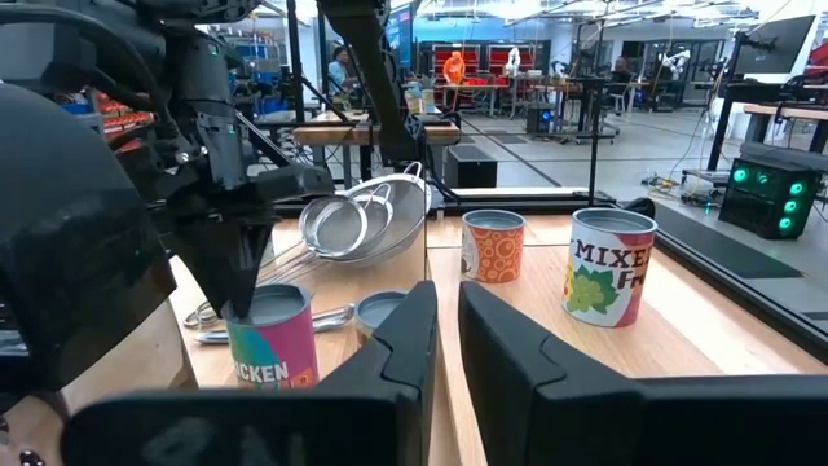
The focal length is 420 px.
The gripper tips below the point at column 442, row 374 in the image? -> No.
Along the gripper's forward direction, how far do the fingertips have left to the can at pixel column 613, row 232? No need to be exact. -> Roughly 8 inches.
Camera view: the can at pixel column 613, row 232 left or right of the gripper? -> Right.
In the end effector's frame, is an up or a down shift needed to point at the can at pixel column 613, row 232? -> Down.
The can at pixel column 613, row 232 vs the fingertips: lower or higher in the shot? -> Higher.
